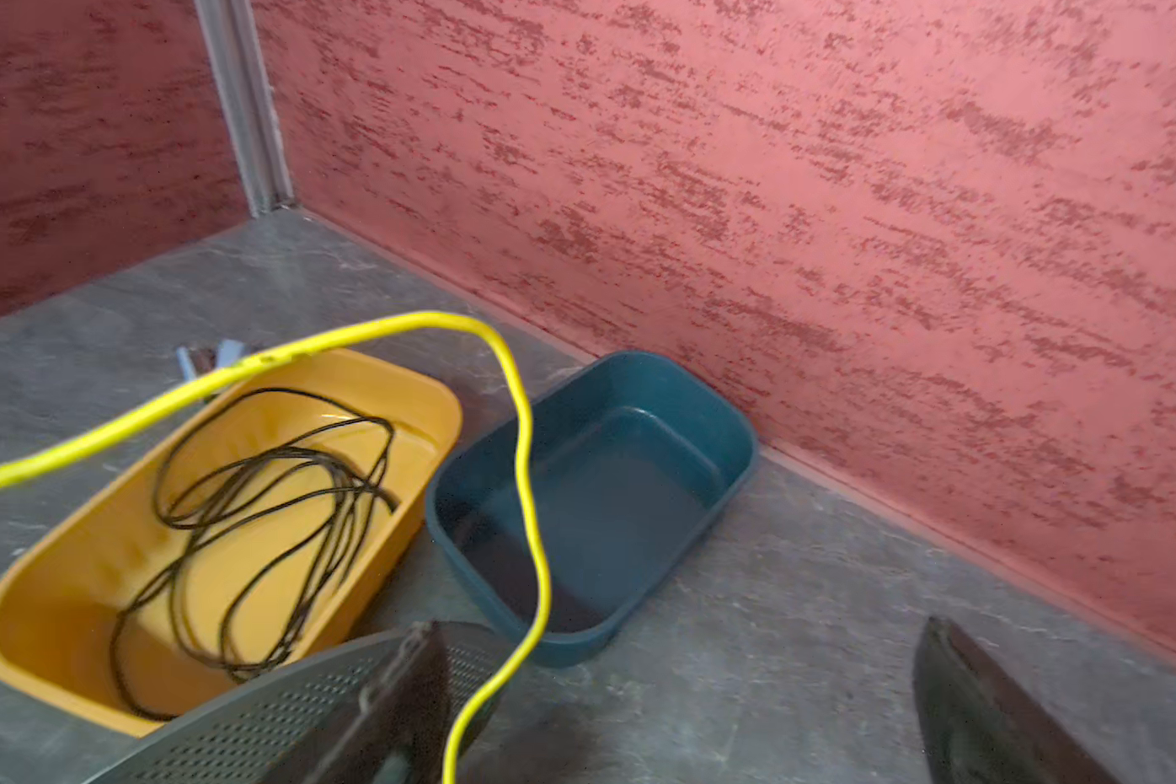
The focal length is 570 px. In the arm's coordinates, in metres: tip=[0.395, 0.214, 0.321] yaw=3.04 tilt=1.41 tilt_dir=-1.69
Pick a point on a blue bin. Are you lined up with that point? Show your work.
Blue bin: pixel (645, 446)
Spot straight below the gripper: below the picture
Error right in the picture ≈ 0.023 m
Error up in the picture ≈ 0.320 m
Picture right, in the arm's axes = (cos(yaw), sin(yaw)) = (cos(3.04), sin(3.04)) = (-0.995, 0.101)
Picture up, in the arm's axes = (-sin(yaw), cos(yaw)) = (-0.101, -0.995)
Move = error right · picture right + error up · picture up = 0.023 · (-0.995, 0.101) + 0.320 · (-0.101, -0.995) = (-0.055, -0.316) m
Goal = tip + move = (0.395, 0.214) + (-0.055, -0.316) = (0.340, -0.102) m
Distance to move = √((-0.055)² + (-0.316)²) = 0.321 m
Lined up (within 0.02 m)? 0.321 ≥ 0.02, so no
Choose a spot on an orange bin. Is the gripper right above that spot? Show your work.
Orange bin: pixel (45, 625)
Spot straight below the gripper: below the picture
Error right in the picture ≈ -0.305 m
Error up in the picture ≈ 0.117 m
Picture right, in the arm's axes = (cos(yaw), sin(yaw)) = (cos(3.04), sin(3.04)) = (-0.995, 0.101)
Picture up, in the arm's axes = (-sin(yaw), cos(yaw)) = (-0.101, -0.995)
Move = error right · picture right + error up · picture up = -0.305 · (-0.995, 0.101) + 0.117 · (-0.101, -0.995) = (0.292, -0.147) m
Goal = tip + move = (0.395, 0.214) + (0.292, -0.147) = (0.687, 0.067) m
Distance to move = √(0.292² + (-0.147)²) = 0.327 m
Lined up (within 0.02 m)? 0.327 ≥ 0.02, so no
